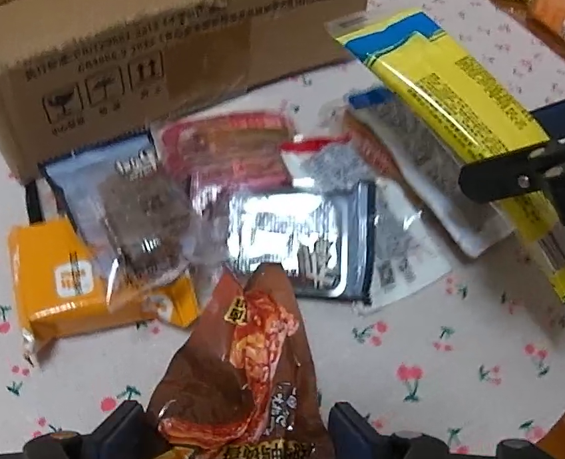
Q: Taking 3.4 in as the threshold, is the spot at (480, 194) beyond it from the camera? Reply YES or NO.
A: YES.
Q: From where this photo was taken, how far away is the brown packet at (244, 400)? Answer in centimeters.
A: 13.5 cm.
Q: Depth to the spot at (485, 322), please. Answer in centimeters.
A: 23.2 cm.
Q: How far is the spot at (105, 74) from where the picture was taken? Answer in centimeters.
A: 23.8 cm.
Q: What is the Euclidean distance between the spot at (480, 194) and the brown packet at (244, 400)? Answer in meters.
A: 0.125 m.
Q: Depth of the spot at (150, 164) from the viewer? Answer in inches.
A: 8.6 in.
